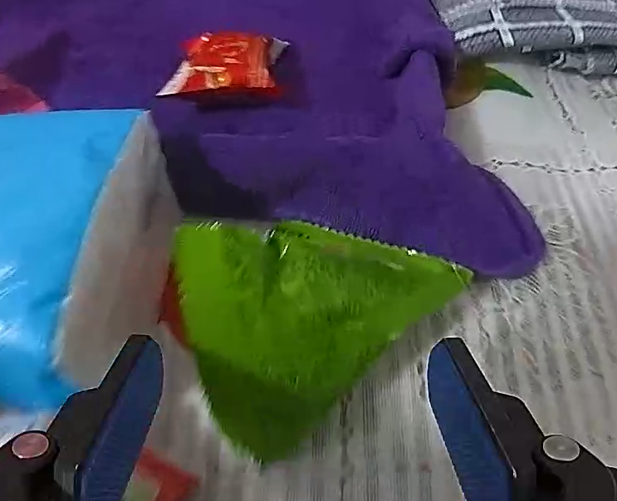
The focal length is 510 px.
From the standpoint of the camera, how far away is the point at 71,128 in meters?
0.143

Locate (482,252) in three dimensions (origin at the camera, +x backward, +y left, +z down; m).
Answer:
(-0.171, -0.061, 0.001)

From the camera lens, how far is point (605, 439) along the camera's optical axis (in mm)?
137

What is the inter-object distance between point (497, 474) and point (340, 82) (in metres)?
0.202

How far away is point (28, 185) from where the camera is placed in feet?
0.420

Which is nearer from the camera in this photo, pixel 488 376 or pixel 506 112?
pixel 488 376

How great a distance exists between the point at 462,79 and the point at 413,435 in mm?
174

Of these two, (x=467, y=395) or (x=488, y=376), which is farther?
(x=488, y=376)

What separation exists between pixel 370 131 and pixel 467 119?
50 millimetres

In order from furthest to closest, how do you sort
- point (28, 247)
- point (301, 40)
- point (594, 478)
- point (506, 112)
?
point (301, 40) > point (506, 112) > point (28, 247) > point (594, 478)

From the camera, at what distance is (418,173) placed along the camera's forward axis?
6.42 inches

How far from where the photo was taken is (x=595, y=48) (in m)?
0.230

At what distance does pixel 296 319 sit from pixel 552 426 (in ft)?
0.304

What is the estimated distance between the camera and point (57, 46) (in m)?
0.278

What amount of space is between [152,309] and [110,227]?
4.2cm

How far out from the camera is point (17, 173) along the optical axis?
0.429 ft

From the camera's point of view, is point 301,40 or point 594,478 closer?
point 594,478

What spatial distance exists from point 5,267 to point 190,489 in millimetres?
81

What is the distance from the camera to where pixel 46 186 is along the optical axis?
12.8cm

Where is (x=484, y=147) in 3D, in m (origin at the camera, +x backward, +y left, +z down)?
(-0.212, -0.078, -0.044)

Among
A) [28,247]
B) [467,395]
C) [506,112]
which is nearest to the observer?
[467,395]

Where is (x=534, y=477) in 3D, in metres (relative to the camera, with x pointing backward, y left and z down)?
(-0.071, -0.036, 0.037)

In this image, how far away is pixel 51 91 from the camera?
0.248 metres
